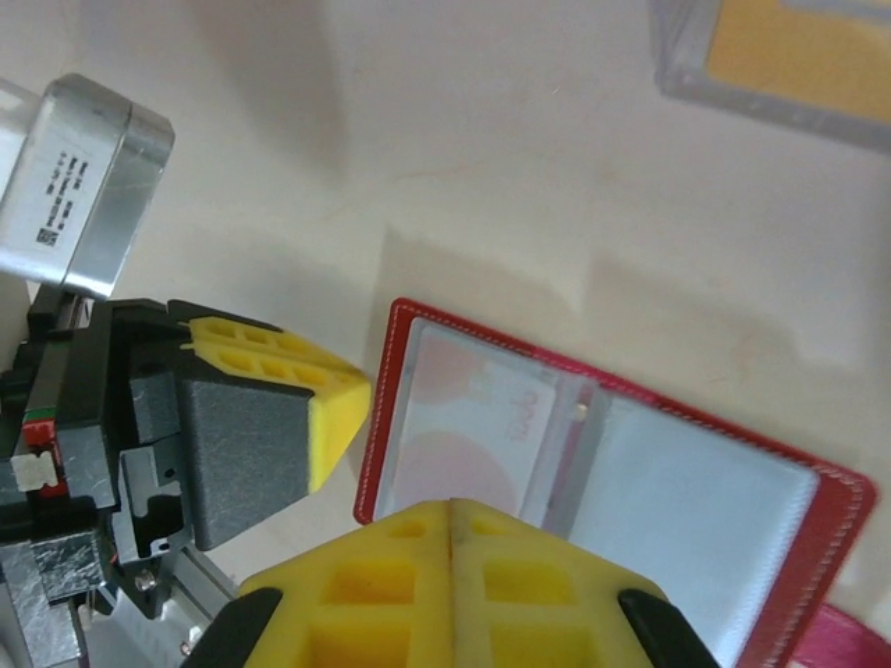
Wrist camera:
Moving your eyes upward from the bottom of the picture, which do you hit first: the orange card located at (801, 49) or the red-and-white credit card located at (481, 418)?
the red-and-white credit card
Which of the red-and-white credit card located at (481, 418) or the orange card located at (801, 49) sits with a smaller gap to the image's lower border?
the red-and-white credit card
